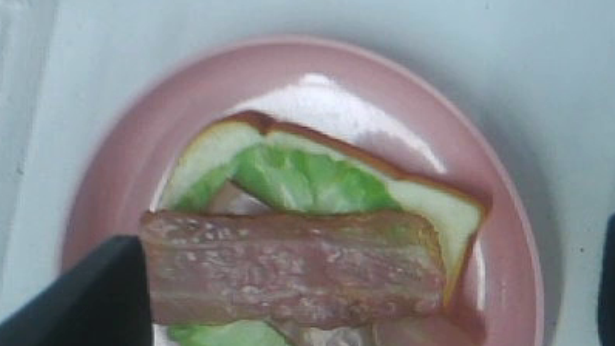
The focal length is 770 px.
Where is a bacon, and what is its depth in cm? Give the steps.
Pixel: (345, 269)
Opposite edges: (291, 214), (292, 321)
Span in pixels = sqrt((292 - 291)^2 + (321 - 214)^2) = 107 px
Physical span ≈ 4.3 cm
Distance from the camera = focal length * physical span / span in pixels = 770 * 4.3 / 107 = 30.9 cm
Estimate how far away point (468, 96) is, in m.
0.34
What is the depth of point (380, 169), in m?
0.33
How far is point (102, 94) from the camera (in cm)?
36.8
